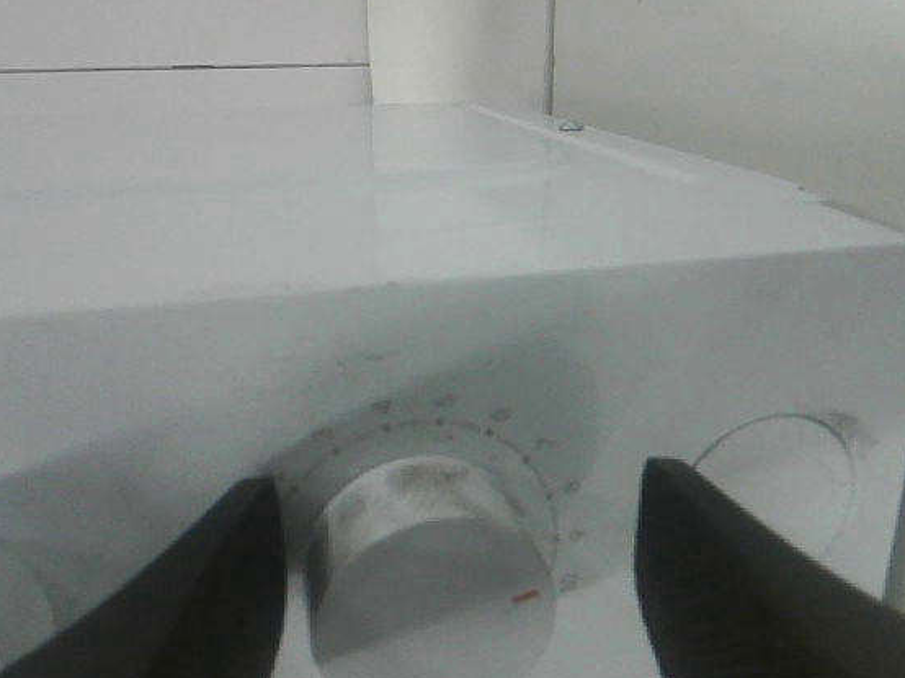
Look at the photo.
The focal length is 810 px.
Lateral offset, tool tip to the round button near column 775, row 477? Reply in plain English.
Roughly 56mm right.
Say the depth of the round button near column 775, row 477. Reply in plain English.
I'd say 138mm.
